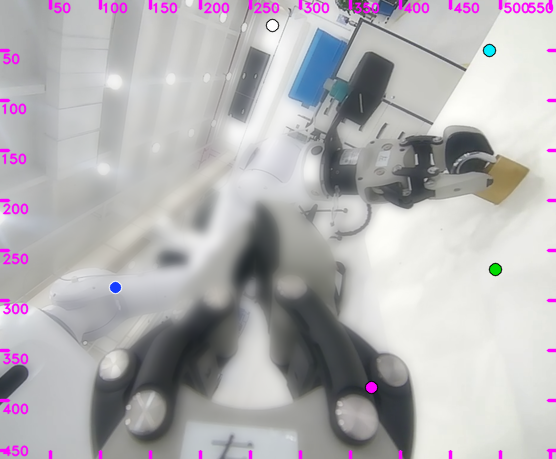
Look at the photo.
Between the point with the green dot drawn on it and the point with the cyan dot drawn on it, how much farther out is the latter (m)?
0.164m
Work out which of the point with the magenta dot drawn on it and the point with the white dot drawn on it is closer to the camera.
the point with the magenta dot drawn on it
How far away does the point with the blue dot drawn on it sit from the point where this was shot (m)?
0.502m
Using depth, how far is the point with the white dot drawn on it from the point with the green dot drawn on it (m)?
6.677m
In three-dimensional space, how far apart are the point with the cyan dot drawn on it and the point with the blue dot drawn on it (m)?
0.735m
